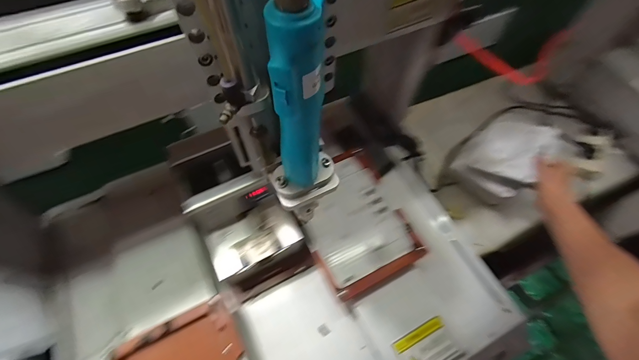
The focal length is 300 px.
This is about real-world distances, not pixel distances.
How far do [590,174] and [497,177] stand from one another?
290 millimetres

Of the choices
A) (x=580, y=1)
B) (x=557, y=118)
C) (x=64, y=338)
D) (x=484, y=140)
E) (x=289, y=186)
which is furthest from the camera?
(x=580, y=1)

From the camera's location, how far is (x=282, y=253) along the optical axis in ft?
1.505

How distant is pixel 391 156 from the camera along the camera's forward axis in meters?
0.608

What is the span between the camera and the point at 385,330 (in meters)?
0.437

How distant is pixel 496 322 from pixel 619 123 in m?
0.630

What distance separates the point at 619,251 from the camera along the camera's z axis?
15.37 inches

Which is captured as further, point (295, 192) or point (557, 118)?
point (557, 118)

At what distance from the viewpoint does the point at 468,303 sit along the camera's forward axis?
1.632 feet

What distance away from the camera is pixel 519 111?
2.762 ft

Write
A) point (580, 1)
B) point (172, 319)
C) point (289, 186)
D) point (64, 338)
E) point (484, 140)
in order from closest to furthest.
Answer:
1. point (289, 186)
2. point (172, 319)
3. point (64, 338)
4. point (484, 140)
5. point (580, 1)

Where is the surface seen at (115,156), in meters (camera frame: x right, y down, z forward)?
(-0.562, -0.065, 0.826)

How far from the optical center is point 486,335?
0.455 m

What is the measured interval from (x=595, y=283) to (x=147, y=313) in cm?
59.6

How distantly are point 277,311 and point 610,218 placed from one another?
1.025 m

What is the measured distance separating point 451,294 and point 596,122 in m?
0.662

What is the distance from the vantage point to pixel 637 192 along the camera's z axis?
2.536 ft

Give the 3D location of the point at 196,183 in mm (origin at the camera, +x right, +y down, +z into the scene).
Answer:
(-181, 5, 442)

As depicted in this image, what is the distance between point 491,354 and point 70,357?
63.1 centimetres

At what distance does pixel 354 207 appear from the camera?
49.2cm

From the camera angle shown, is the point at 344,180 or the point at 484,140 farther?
the point at 484,140

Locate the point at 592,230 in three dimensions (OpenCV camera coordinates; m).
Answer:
(0.397, 0.073, 0.435)

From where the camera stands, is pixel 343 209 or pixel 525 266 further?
pixel 525 266
